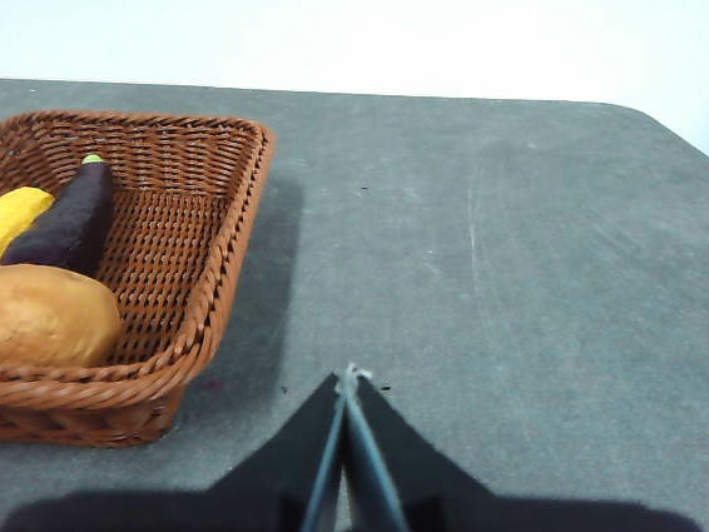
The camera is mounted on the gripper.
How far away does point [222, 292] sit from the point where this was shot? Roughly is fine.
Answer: around 25 cm
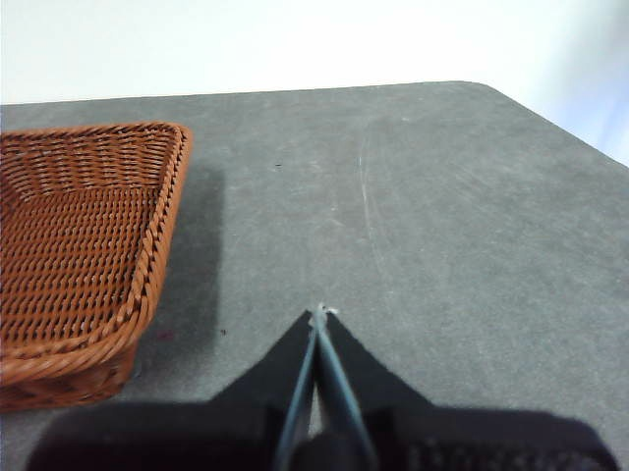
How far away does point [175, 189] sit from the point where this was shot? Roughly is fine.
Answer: around 30 cm
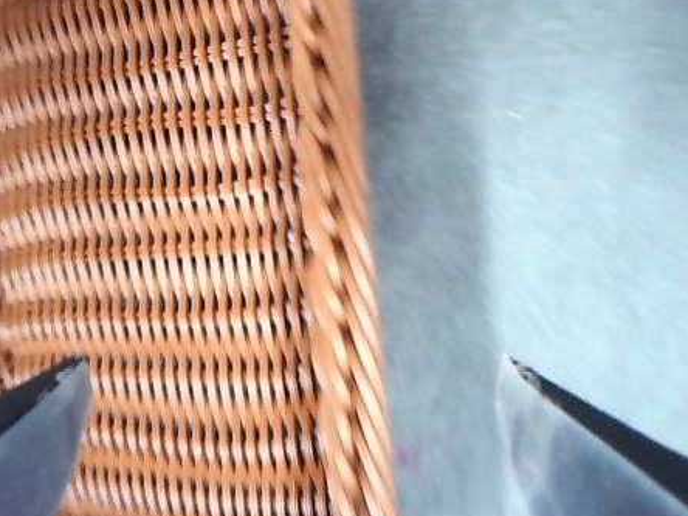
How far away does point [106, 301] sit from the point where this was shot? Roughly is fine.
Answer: around 25 cm
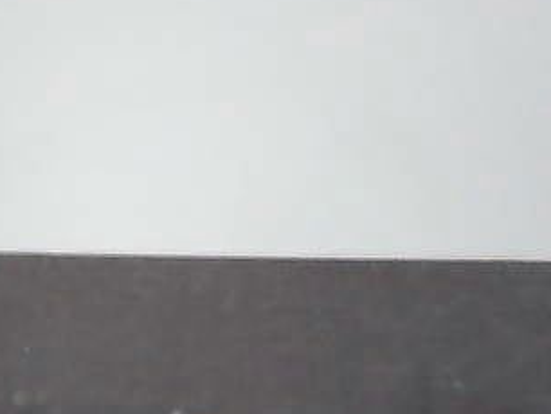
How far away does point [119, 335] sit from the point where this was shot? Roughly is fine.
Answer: around 68 cm
